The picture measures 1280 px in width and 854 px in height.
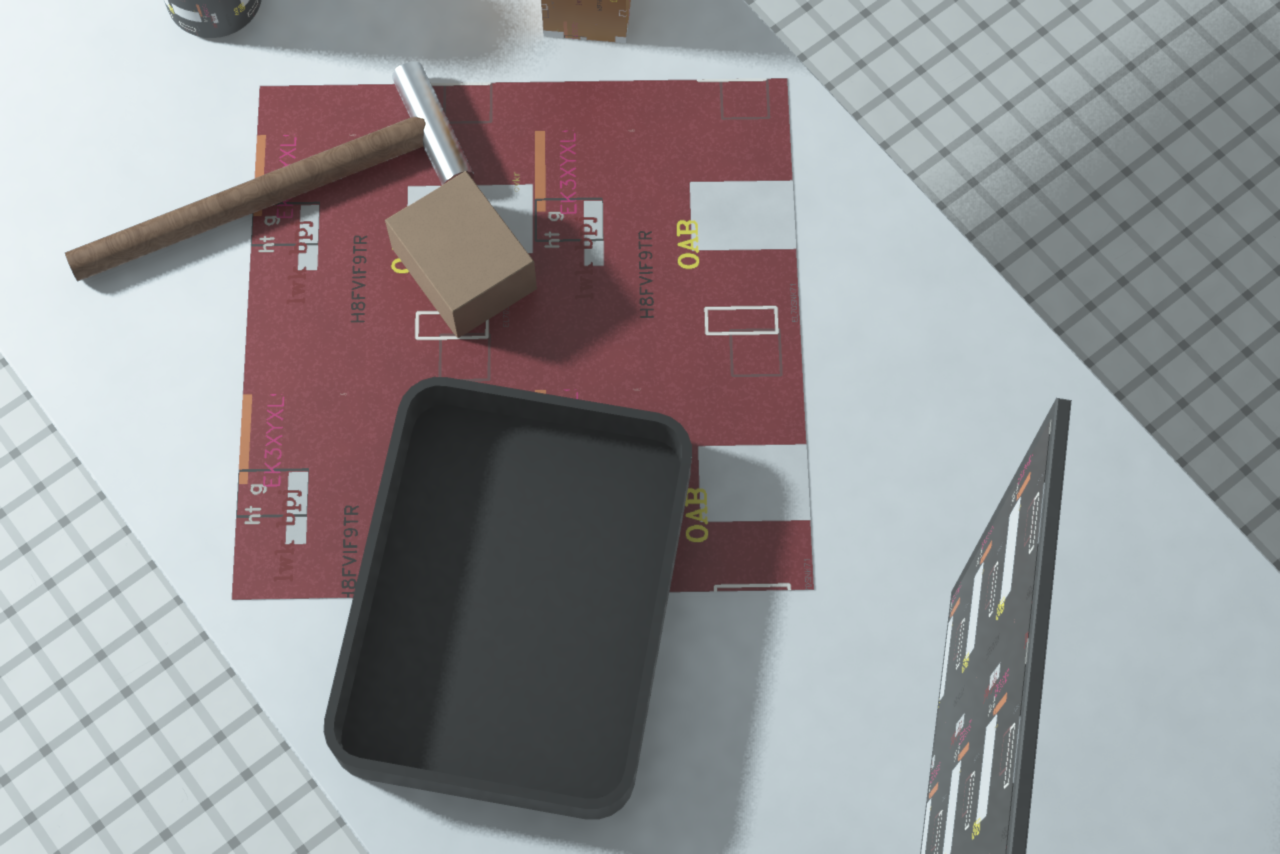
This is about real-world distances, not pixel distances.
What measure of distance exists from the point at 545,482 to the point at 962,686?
1.390 ft

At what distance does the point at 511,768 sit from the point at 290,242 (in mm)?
461

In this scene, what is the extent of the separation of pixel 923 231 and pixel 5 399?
3.714 ft

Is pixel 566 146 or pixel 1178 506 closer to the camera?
pixel 1178 506

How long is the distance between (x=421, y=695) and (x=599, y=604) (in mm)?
147

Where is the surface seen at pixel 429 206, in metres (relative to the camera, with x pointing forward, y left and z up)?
(1.551, 0.163, 0.171)

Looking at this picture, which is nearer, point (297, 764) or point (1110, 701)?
point (1110, 701)

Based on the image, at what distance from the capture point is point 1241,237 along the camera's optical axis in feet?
7.58

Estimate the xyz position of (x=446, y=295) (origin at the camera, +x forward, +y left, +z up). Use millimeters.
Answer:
(1524, 147, 100)

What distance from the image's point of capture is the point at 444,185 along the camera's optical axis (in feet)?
5.11

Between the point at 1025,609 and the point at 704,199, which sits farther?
the point at 704,199

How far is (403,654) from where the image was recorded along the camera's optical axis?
1475mm

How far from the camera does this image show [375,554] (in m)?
1.47

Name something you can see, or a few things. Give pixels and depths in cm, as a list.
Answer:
- tray (511,598): 149.0 cm

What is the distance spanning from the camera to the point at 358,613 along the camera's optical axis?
1444 mm

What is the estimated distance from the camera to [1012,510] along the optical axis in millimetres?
1119

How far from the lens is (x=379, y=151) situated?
1601 mm

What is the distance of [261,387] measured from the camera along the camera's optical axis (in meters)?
1.55
